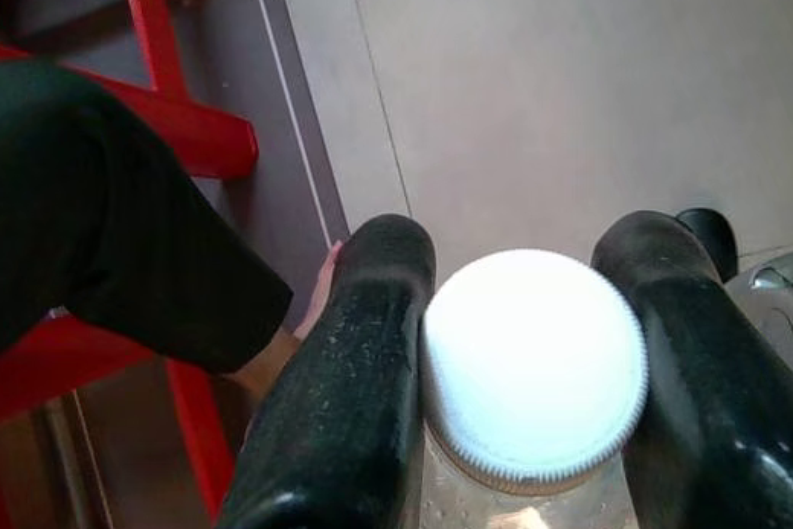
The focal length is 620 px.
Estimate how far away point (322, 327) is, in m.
0.069
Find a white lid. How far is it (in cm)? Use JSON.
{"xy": [536, 351], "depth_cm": 7.3}
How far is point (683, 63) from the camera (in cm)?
62.1
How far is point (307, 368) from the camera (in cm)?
6.2
